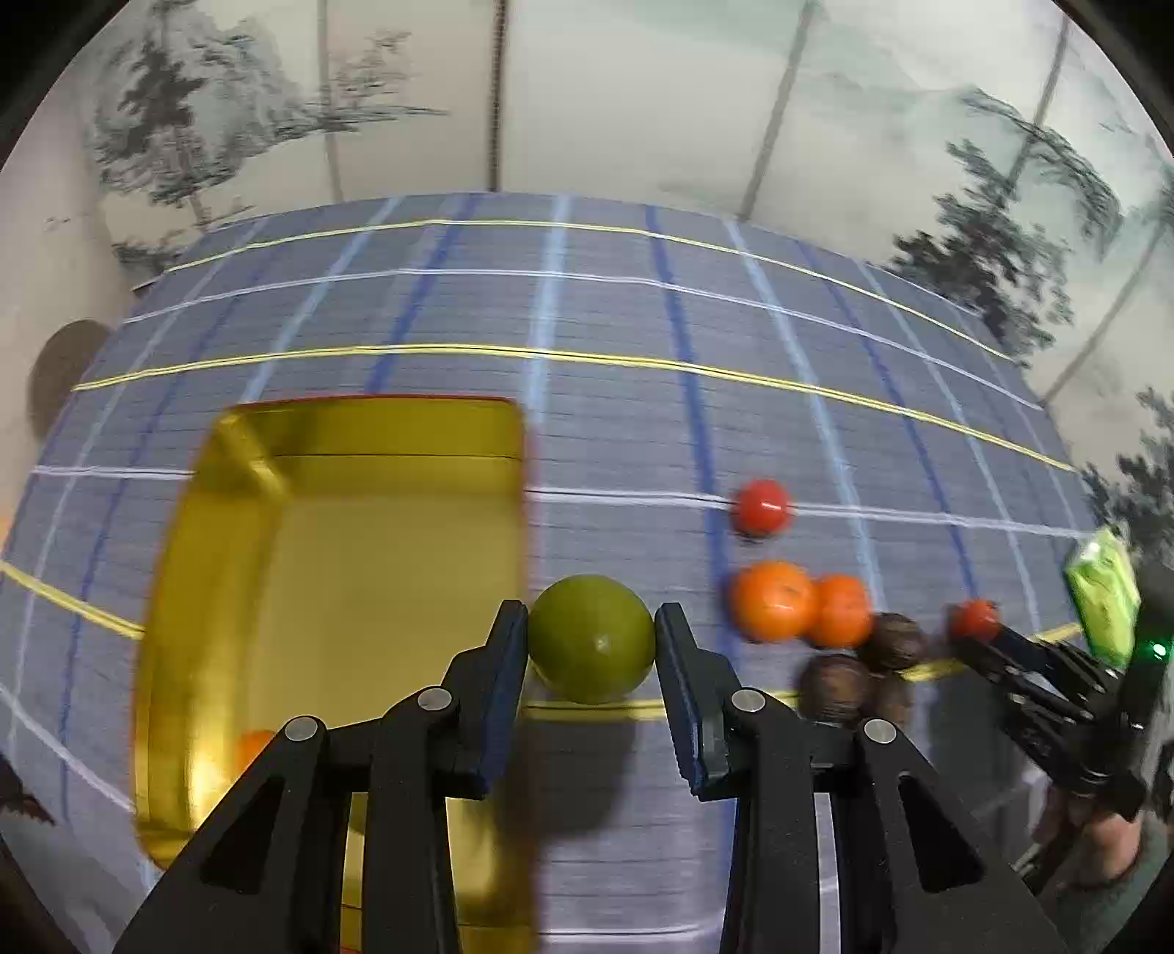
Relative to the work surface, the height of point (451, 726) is 0.115 m.
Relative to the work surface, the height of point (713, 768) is 0.126 m.
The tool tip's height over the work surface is 0.072 m.
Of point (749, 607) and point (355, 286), point (355, 286) is lower.
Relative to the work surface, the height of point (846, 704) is 0.020 m.
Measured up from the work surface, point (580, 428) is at 0.000 m.
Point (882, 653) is 0.019 m above the work surface.
